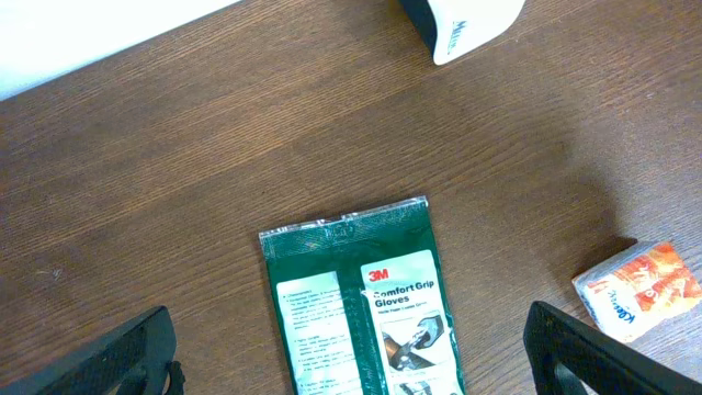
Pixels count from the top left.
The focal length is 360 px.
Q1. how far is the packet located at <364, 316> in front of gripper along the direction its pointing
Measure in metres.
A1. 0.143 m.

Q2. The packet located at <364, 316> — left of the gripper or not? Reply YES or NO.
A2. NO.

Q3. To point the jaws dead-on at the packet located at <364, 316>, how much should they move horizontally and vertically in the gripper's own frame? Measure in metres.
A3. 0.010 m to the right; 0.137 m down.

